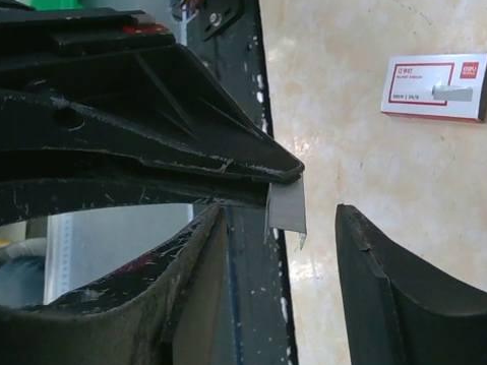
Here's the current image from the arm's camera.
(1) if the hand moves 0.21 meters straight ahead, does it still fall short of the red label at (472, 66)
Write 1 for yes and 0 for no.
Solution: 0
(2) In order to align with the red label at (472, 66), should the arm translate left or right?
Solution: right
